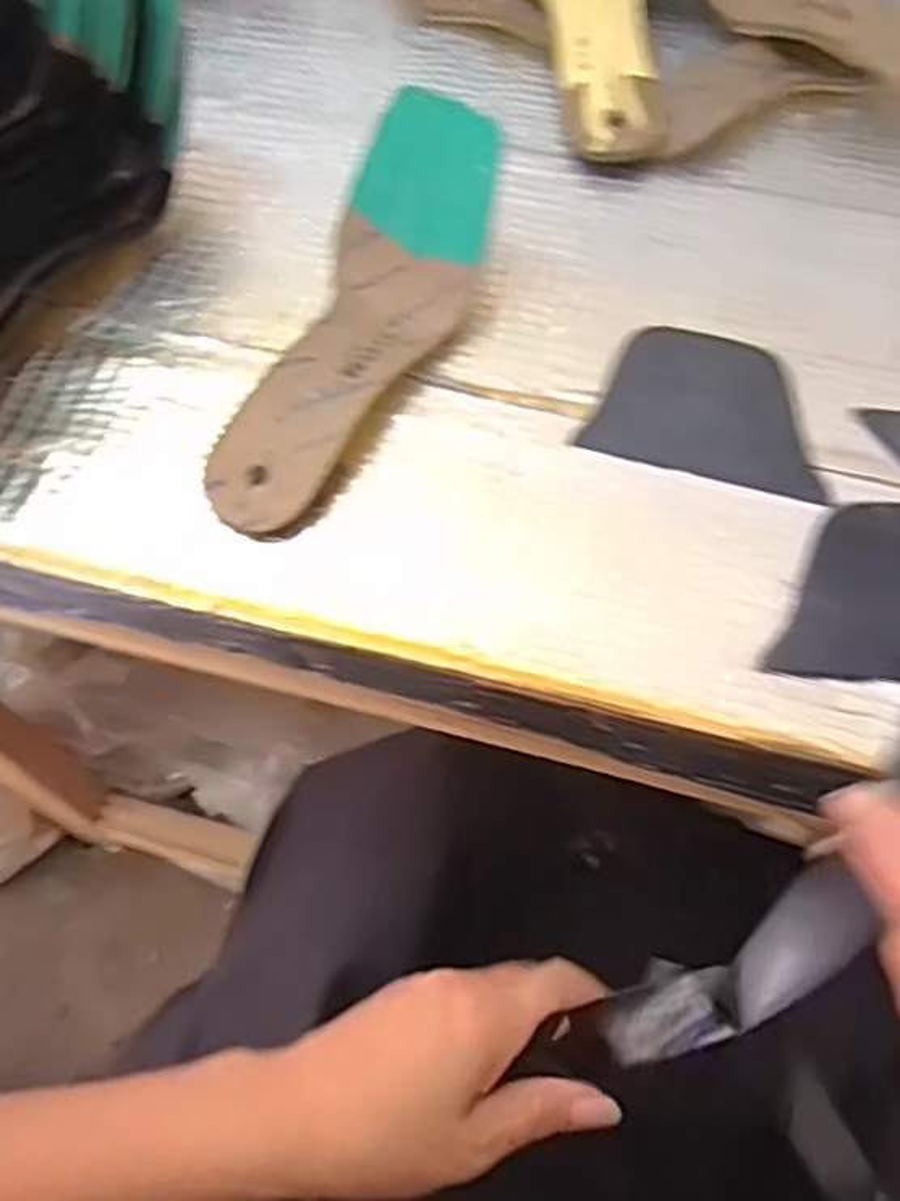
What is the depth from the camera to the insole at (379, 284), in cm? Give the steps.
Opposite edges: (477, 110), (259, 536)
Real span parallel to the image plane: about 22.3 cm
Apparent span = sqrt((477 - 259)^2 + (536 - 110)^2) = 479 px
Focal length: about 930 px
Depth = focal length * real span / apparent span = 930 * 22.3 / 479 = 43.3 cm
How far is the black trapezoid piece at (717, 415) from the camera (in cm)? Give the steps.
Opposite edges: (574, 439), (829, 499)
Real span parallel to the image plane: about 12.7 cm
Apparent span = sqrt((829 - 574)^2 + (499 - 439)^2) = 262 px
Depth = focal length * real span / apparent span = 930 * 12.7 / 262 = 45.1 cm
